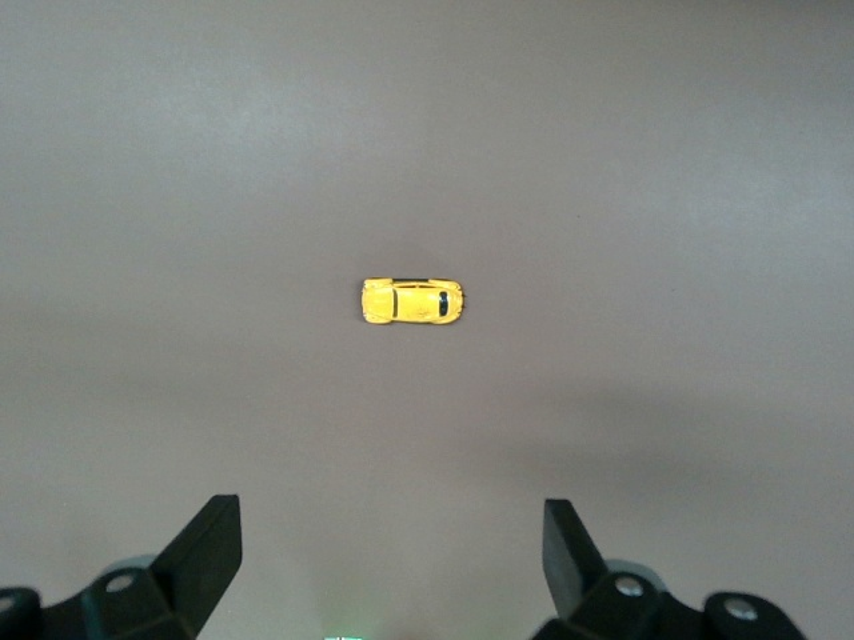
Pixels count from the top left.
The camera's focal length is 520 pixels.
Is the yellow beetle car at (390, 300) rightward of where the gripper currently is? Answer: No.
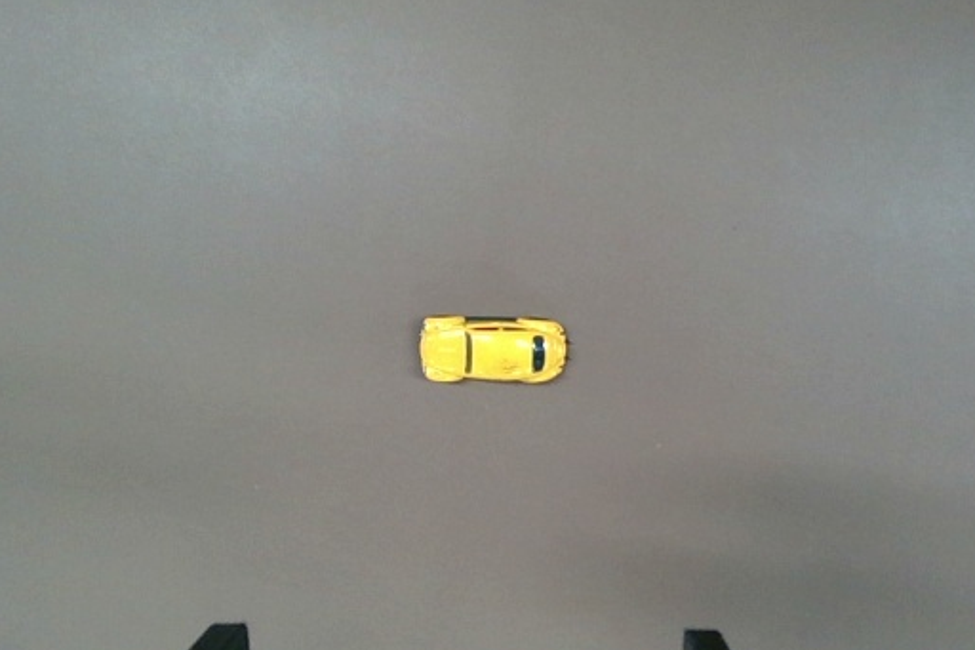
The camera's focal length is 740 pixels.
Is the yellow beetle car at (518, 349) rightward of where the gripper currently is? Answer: Yes.
